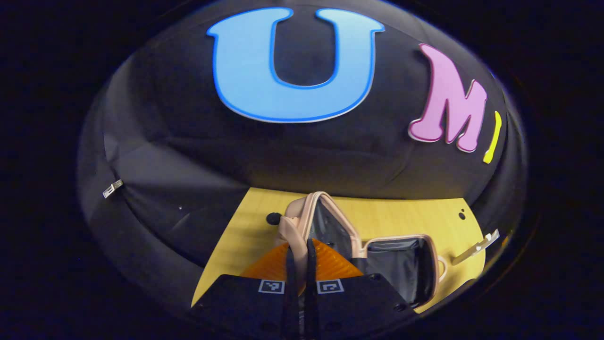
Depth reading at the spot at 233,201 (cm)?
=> Approximately 48.2 cm.
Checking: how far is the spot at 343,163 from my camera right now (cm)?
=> 37.5 cm.
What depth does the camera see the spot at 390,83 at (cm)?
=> Roughly 21.4 cm.
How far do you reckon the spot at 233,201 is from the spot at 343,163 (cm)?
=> About 38.6 cm, straight-line.
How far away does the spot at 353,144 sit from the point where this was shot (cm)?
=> I'd say 32.9 cm.
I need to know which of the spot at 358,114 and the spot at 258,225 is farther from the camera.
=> The spot at 258,225 sits farther back.
